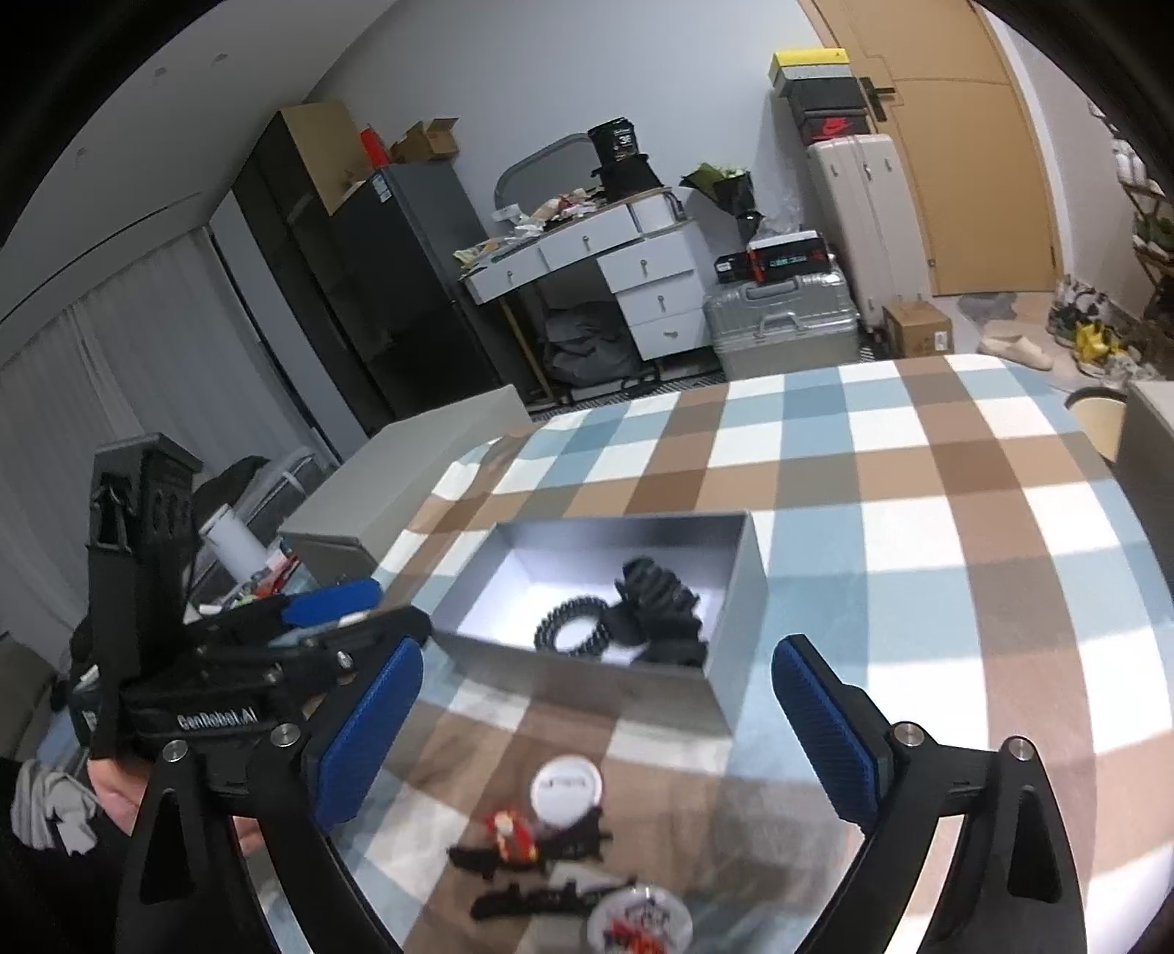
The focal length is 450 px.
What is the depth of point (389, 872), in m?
0.183
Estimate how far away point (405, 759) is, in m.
0.254
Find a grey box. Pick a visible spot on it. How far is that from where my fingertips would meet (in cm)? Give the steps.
Where the fingertips would meet: pixel (603, 634), depth ~ 12.9 cm
Grey box: pixel (532, 564), depth ~ 33.4 cm
Ahead = object depth - fingertip depth = 33.4 - 12.9 = 20.5 cm
Right of the fingertips ~ -5.2 cm
Down from the fingertips ~ 0.4 cm
Total distance = sqrt(ahead**2 + right**2 + down**2) = sqrt(20.5**2 + (-5.2)**2 + 0.4**2) = 21.2 cm
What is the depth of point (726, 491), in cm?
34.7
